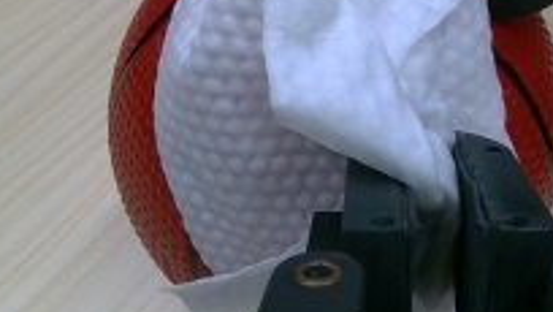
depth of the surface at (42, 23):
32 centimeters
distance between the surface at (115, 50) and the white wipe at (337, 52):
24 centimeters
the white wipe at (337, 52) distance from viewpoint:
8 centimeters
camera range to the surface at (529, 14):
12 centimeters
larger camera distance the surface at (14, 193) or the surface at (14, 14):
the surface at (14, 14)
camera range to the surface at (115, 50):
30 centimeters
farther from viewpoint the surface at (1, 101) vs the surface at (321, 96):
the surface at (1, 101)
